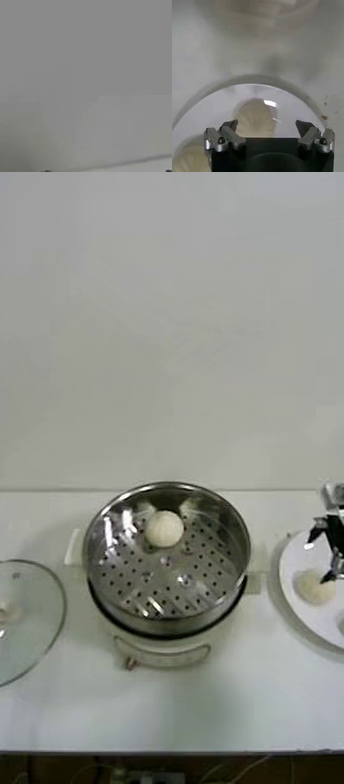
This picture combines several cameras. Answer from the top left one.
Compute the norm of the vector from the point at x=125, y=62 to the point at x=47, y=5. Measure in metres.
About 0.232 m.

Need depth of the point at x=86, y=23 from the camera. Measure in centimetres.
About 70.0 cm.

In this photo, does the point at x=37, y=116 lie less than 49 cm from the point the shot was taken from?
No.

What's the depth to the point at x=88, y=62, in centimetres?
About 71.1 cm.

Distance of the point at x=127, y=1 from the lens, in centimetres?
About 67.7 cm.

